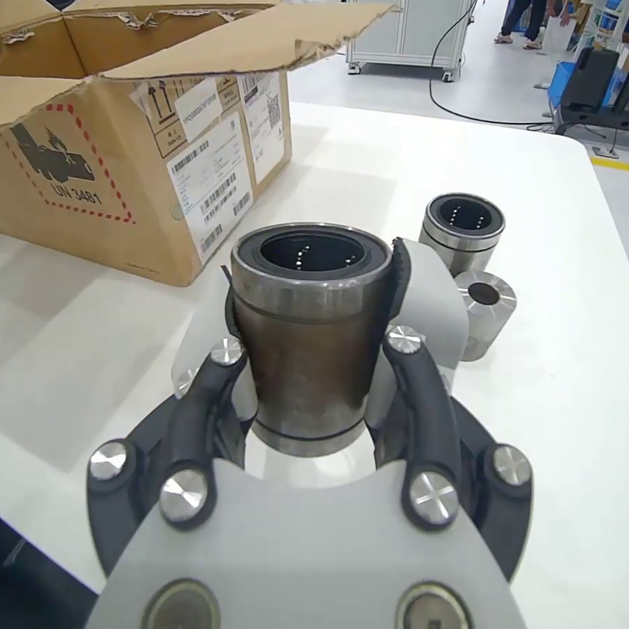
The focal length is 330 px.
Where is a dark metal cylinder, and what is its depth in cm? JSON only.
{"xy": [311, 290], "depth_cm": 8.5}
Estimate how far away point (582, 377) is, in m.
0.21
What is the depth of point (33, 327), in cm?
25.0
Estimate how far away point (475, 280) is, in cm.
20.3
